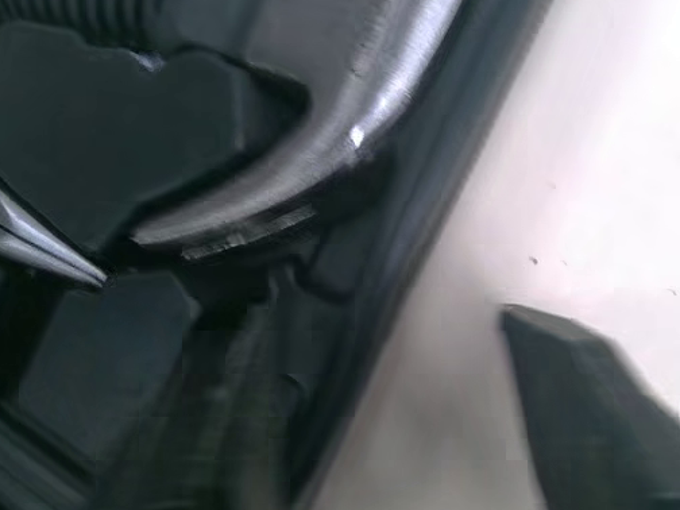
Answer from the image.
Checking: how far is point column 487, row 185 from my camera right now? Say it as you would aloud.
one hundred eight millimetres

Depth to point column 24, row 275, please. Say it as you would aloud.
one hundred nineteen millimetres

Straight-line distance, point column 24, row 275 to point column 150, row 169? Say it as you would aloud.
forty millimetres

What's the z-distance of point column 150, row 169 from the camera? Say it as you would aloud.
one hundred eight millimetres

Say the depth of point column 329, row 306. Say it as you would aloud.
ninety-seven millimetres

What is the Euclidean distance between point column 634, row 247 and point column 448, row 305? Say it as you would aloud.
thirty-seven millimetres

Distance of point column 479, row 39 from the lens? Say it as you would aloud.
ninety-seven millimetres

